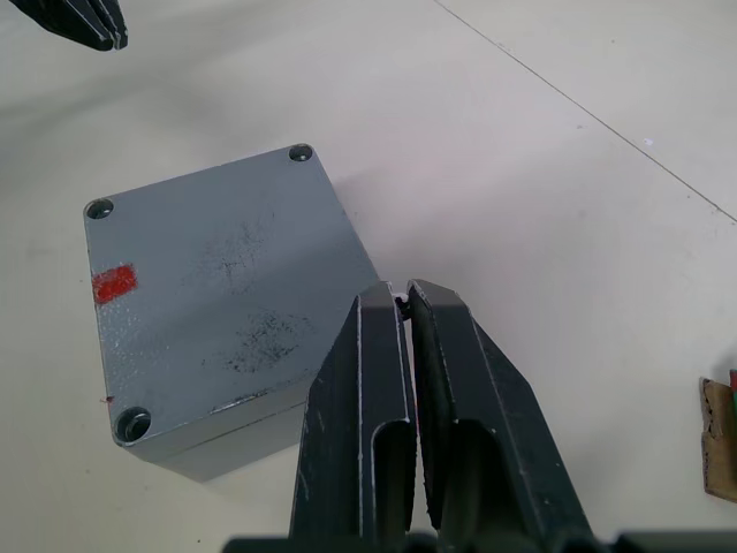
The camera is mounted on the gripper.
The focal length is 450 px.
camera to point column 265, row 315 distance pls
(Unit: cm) 11.4 centimeters
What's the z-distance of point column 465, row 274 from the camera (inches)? 7.2 inches
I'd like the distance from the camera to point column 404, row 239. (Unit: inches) 7.6 inches
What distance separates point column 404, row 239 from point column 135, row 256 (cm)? 10.5 centimeters
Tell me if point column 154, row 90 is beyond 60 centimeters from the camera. no
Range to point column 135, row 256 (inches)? 4.9 inches
